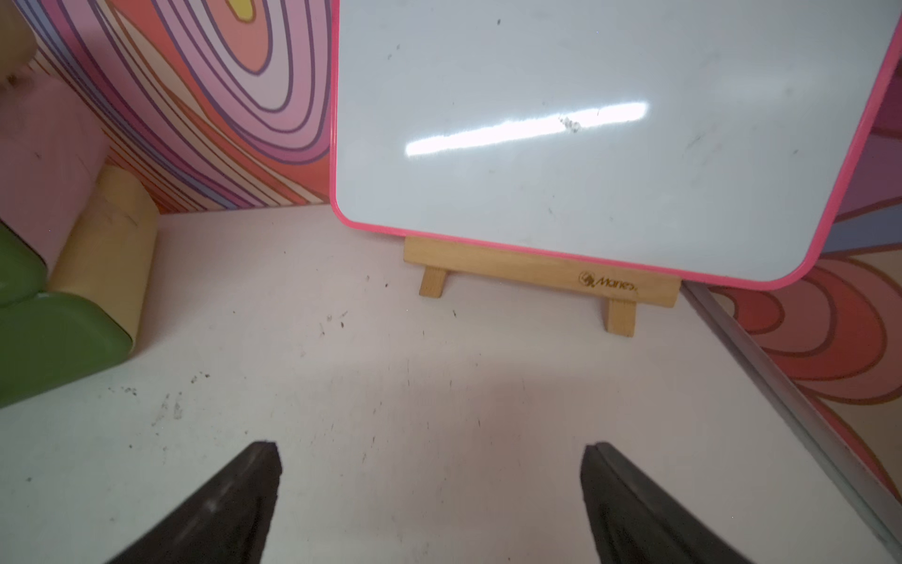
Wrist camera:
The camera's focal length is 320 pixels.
Operator: Please estimate how far the wooden easel @ [536, 273] lies ahead of the gripper tips along its pointing axis. In millimeters, please. Leave out the unit.
Robot: 148
Operator: Does the end effector need a leftward or rightward shift to align with the pink-rimmed whiteboard @ [586, 122]?
Robot: right
Operator: For alignment with the wooden easel @ [536, 273], is a left correction of the hand required?
Robot: No
Operator: By how much should the gripper move forward to bring its tips level with the pink-rimmed whiteboard @ [586, 122] in millimeters? Leave out the unit.
Robot: 175
Operator: Up or down in the image to point at the pink-rimmed whiteboard @ [586, 122]?
Robot: up
